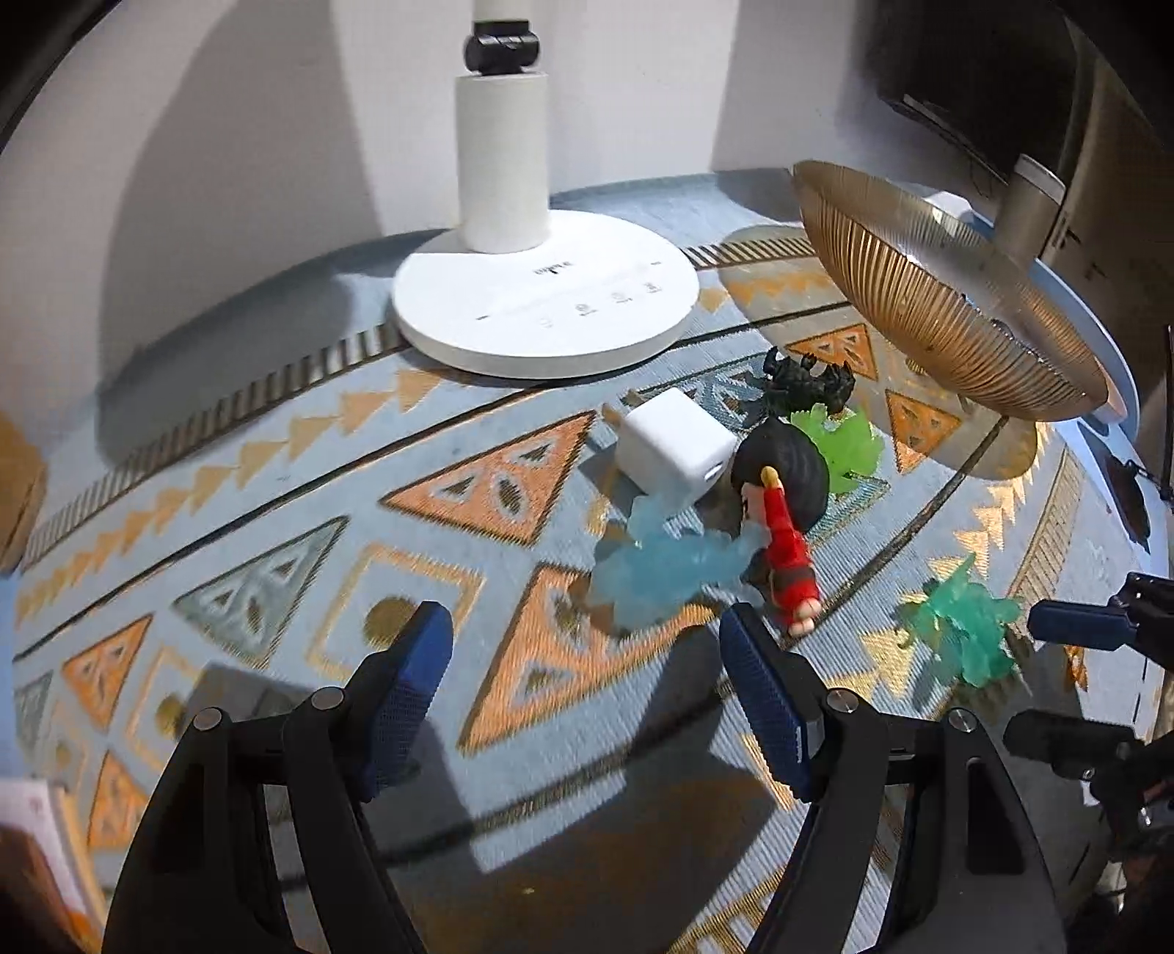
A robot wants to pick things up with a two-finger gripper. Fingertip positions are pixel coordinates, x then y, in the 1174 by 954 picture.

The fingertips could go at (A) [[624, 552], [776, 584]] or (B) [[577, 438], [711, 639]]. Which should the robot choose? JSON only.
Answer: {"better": "B", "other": "too_narrow"}

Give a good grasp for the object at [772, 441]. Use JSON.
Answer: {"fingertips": [[583, 466], [833, 526]]}

